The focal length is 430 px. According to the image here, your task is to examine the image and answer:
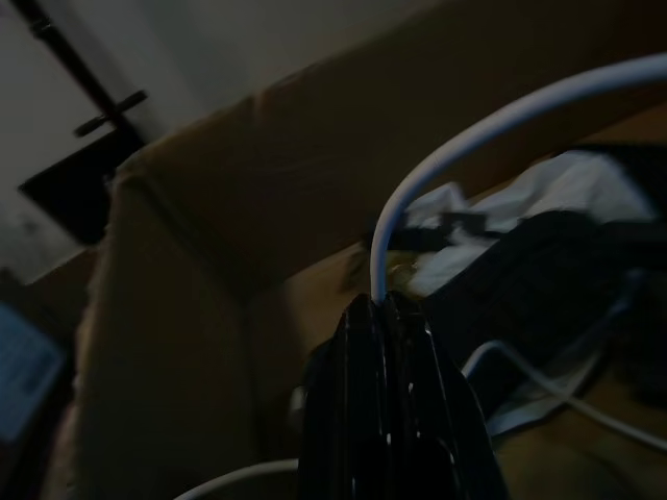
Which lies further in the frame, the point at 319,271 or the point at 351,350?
the point at 319,271

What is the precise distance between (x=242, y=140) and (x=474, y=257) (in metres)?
0.18

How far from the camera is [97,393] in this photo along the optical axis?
6.63 inches

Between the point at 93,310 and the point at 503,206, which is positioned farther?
the point at 503,206

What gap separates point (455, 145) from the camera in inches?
3.51

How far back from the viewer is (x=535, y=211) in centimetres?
29.1

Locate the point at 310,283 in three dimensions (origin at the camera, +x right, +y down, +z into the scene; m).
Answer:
(-0.026, 0.033, 0.377)

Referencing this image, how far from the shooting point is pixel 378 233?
0.346 feet

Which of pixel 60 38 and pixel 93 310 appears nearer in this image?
pixel 93 310

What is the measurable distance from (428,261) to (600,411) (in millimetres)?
133

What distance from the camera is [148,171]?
295 millimetres

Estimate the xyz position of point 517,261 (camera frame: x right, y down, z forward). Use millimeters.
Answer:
(100, 8, 236)

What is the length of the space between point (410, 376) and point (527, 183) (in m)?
0.28

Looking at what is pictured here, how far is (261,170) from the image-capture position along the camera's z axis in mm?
318

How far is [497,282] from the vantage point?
23.4 cm

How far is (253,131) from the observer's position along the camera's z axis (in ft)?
0.99

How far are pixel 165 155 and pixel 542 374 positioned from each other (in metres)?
0.27

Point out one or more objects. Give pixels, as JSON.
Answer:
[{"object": "white cable", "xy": [469, 146]}]
